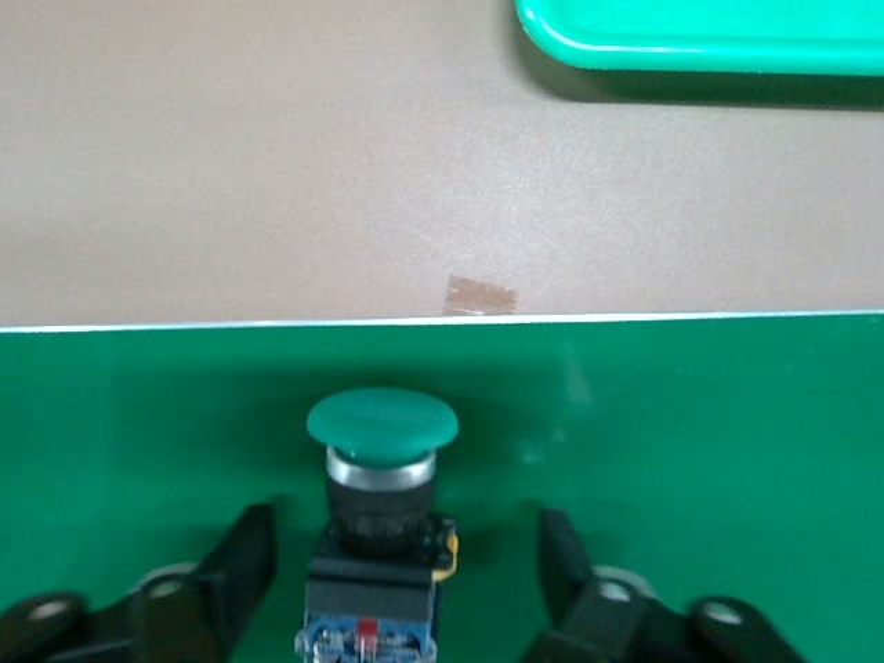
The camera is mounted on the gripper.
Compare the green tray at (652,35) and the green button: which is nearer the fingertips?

The green button

